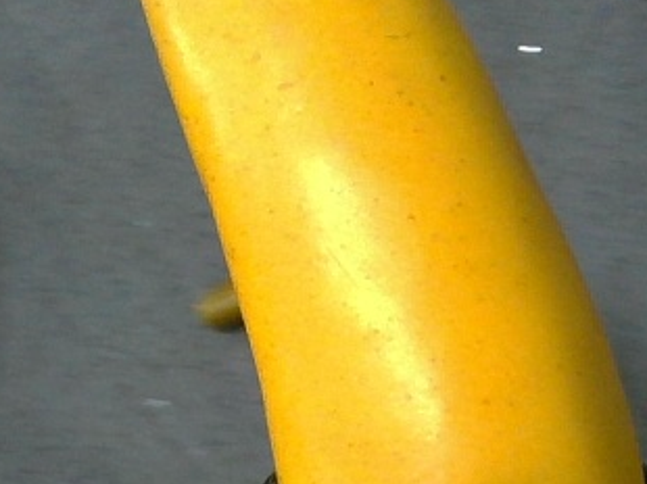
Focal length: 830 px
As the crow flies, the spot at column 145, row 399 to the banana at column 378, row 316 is 0.258 metres.
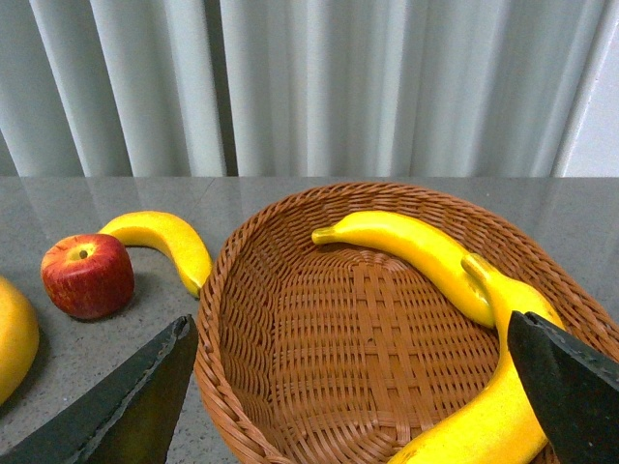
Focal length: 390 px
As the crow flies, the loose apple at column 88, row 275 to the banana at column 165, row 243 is 0.092 metres.
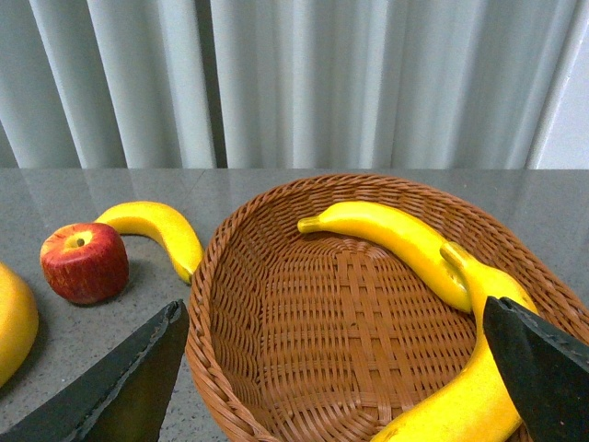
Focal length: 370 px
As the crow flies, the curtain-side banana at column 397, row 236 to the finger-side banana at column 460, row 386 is 0.175 metres.
